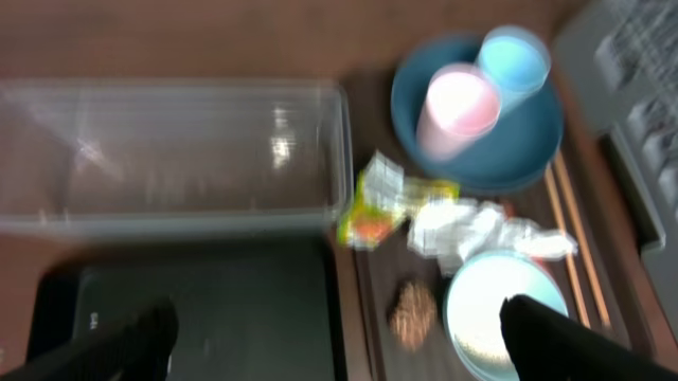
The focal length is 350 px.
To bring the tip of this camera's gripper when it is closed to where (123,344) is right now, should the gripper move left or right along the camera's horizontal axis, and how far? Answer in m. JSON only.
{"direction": "left", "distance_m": 0.045}

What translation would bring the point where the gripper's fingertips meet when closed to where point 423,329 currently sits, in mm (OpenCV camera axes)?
(80, 101, 238)

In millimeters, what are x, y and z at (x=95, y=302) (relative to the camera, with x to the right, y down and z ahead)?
(-247, 111, 342)

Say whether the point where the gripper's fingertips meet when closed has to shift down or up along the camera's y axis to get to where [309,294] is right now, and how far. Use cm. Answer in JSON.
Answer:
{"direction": "down", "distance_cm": 7.4}

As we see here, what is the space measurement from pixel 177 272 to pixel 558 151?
1.553 ft

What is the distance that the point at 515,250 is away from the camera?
354mm

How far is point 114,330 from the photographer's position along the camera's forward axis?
0.232 feet

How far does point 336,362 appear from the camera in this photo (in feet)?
1.12

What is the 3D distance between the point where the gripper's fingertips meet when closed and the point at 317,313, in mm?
276

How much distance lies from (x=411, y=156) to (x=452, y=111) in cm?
7.6

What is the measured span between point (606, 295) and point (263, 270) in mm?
380

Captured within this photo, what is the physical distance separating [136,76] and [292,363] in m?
0.39

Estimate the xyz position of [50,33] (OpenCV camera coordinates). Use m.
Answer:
(-0.382, -0.207, 0.446)

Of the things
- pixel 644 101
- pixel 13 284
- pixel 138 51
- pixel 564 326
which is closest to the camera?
pixel 564 326

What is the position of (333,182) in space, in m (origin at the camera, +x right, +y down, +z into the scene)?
(-0.010, -0.010, 0.397)

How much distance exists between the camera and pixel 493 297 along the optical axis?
1.171 feet

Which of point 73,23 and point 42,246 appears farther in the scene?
point 73,23

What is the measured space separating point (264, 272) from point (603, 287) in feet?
1.23

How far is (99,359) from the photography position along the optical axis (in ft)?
0.21

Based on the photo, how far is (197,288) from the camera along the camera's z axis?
35.3 centimetres

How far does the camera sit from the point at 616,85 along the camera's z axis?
0.41 metres

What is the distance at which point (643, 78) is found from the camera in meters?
0.37

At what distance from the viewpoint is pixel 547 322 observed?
7.7 cm

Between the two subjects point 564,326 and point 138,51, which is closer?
point 564,326

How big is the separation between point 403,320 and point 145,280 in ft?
0.87

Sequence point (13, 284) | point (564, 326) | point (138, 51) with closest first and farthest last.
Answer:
point (564, 326)
point (13, 284)
point (138, 51)

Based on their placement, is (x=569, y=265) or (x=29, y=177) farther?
(x=569, y=265)
